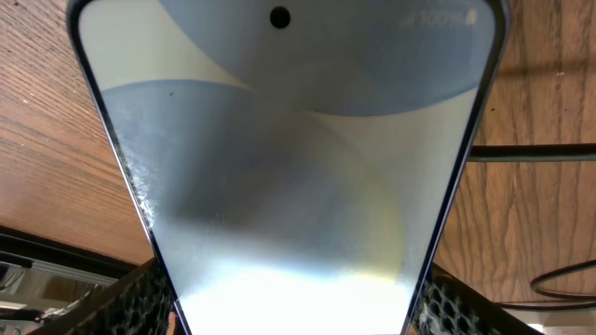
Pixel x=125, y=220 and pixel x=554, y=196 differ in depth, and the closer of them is pixel x=554, y=196.
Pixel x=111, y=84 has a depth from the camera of 5.9 centimeters.
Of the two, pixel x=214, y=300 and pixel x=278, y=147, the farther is pixel x=214, y=300.
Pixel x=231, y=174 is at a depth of 6.8 centimeters.
